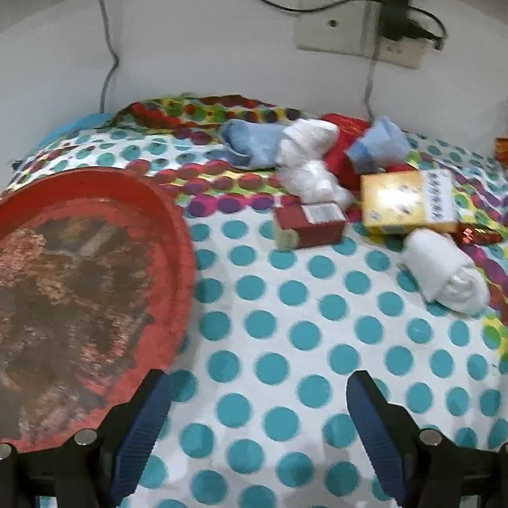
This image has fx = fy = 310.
[request] What width must the gripper clear to close on the small red box at (313, 225) (millimetres)? Answer in JSON.
[reply] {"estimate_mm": 37}
[request] distance camera the red plate at (63, 294)
Measure in millimetres. Answer in JSON.
[reply] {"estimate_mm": 250}
[request] The red plate at (63, 294) from the yellow box at (400, 202), distance (millimetres)? Answer in JSON.
[reply] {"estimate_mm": 317}
